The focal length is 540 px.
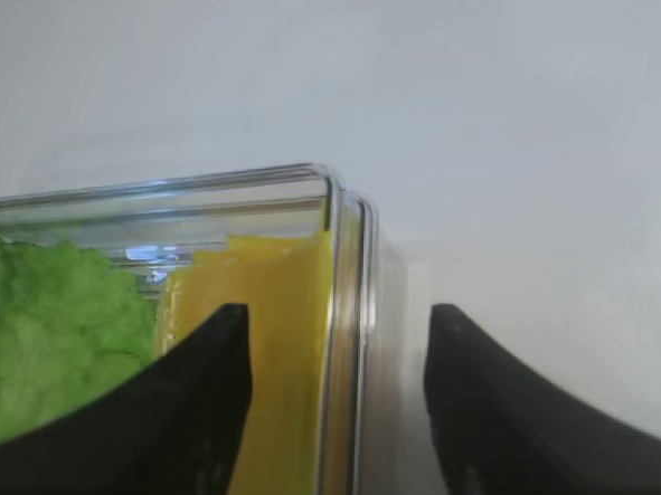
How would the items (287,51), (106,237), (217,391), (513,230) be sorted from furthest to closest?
1. (287,51)
2. (106,237)
3. (513,230)
4. (217,391)

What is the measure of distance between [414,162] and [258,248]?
0.234ft

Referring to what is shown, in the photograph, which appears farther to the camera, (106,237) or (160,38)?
(160,38)

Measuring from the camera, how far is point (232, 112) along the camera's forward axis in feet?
0.859

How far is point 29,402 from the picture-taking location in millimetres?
218

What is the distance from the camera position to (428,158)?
21.2 centimetres

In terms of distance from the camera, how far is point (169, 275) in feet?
0.696

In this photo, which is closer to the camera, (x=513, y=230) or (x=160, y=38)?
(x=513, y=230)

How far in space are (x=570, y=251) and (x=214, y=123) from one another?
0.172m

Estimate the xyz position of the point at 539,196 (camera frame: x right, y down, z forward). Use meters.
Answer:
(0.073, -0.018, 0.191)

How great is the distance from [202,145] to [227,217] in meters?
0.090

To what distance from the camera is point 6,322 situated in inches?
9.06

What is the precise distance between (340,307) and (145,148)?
17.7 cm

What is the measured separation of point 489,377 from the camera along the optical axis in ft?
0.279

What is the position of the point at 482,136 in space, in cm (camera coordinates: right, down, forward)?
(5.8, -4.2, 20.5)

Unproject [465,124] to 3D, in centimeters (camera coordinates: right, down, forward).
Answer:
(5.2, -4.8, 20.9)

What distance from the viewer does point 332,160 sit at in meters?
0.231

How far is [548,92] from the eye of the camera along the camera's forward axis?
0.198m

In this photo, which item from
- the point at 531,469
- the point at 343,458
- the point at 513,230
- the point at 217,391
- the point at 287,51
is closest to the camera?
the point at 531,469

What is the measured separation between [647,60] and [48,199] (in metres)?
0.213

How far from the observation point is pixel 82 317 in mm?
221

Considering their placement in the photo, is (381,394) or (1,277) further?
(1,277)

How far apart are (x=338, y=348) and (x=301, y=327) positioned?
0.038 ft
